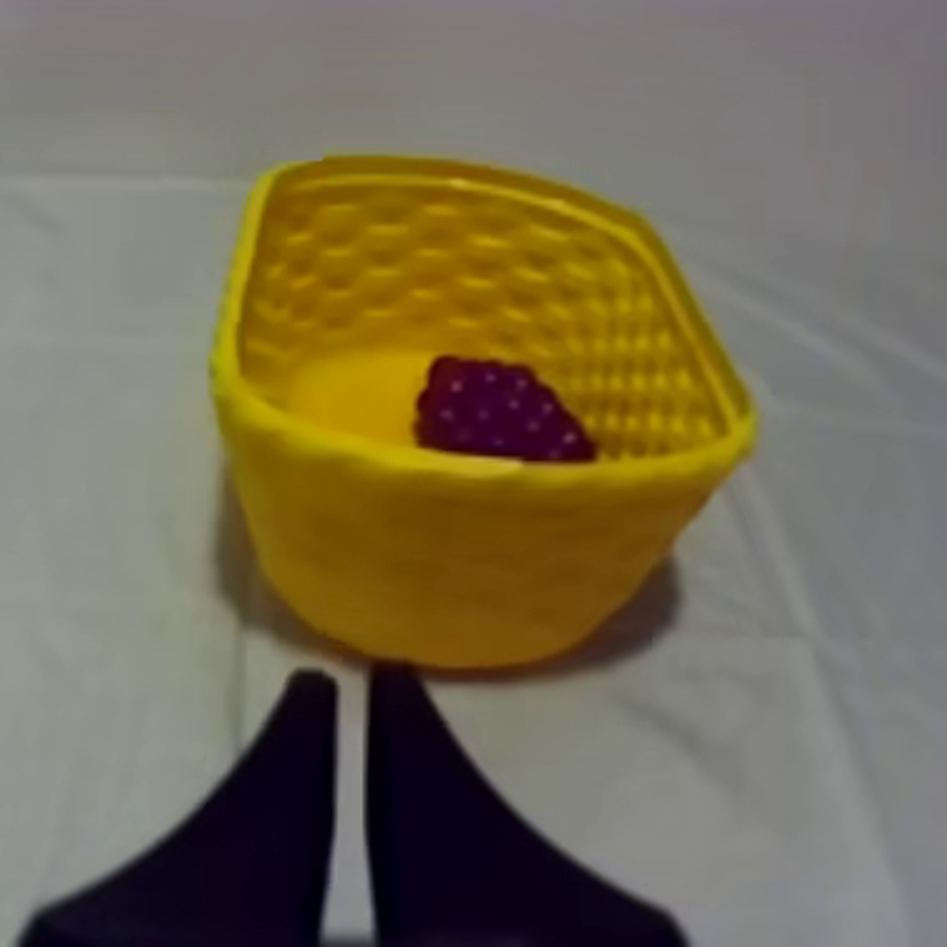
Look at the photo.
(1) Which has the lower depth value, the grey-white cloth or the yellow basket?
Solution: the yellow basket
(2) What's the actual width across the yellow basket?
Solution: approximately 0.162 metres
